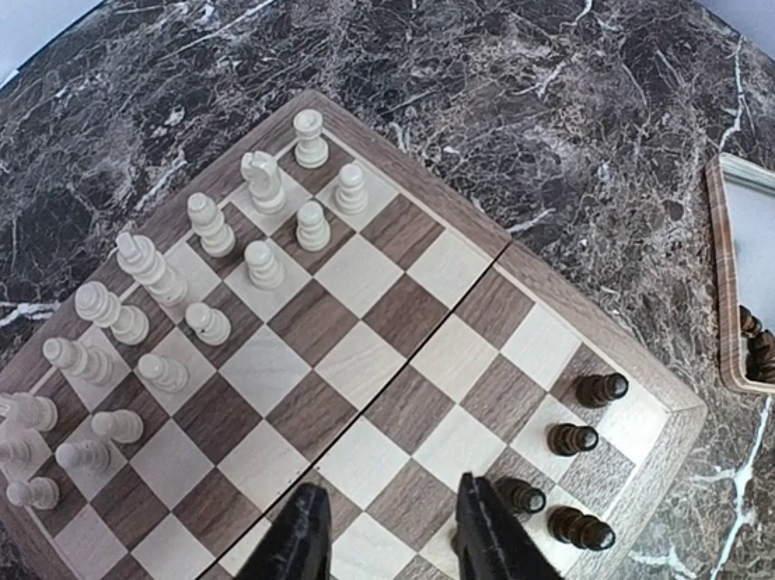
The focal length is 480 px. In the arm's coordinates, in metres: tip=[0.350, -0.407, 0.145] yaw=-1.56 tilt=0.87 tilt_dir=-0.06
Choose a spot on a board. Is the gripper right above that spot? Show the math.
Board: at (418, 349)
Spot straight below the gripper: (373, 481)
Offset right in the picture ≈ 0.020 m
Offset up in the picture ≈ 0.058 m
Picture right, in the arm's axes = (cos(yaw), sin(yaw)) = (cos(-1.56), sin(-1.56)) = (0.011, -1.000)
Picture up, in the arm's axes = (-sin(yaw), cos(yaw)) = (1.000, 0.011)
Move = offset right * picture right + offset up * picture up = 0.020 * (0.011, -1.000) + 0.058 * (1.000, 0.011) = (0.058, -0.019) m
Goal = tip + move = (0.350, -0.407) + (0.058, -0.019) = (0.408, -0.426) m
Length of the move = sqrt(0.058^2 + (-0.019)^2) = 0.061 m
Lined up (within 0.02 m)? 0.061 >= 0.02, so no
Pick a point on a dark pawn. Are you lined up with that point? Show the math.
Dark pawn: at (580, 530)
Spot straight below the gripper: (373, 481)
Offset right in the picture ≈ 0.079 m
Offset up in the picture ≈ -0.025 m
Picture right, in the arm's axes = (cos(yaw), sin(yaw)) = (cos(-1.56), sin(-1.56)) = (0.011, -1.000)
Picture up, in the arm's axes = (-sin(yaw), cos(yaw)) = (1.000, 0.011)
Move = offset right * picture right + offset up * picture up = 0.079 * (0.011, -1.000) + (-0.025) * (1.000, 0.011) = (-0.024, -0.079) m
Goal = tip + move = (0.350, -0.407) + (-0.024, -0.079) = (0.326, -0.486) m
Length of the move = sqrt((-0.024)^2 + (-0.079)^2) = 0.083 m
Lined up (within 0.02 m)? 0.083 >= 0.02, so no
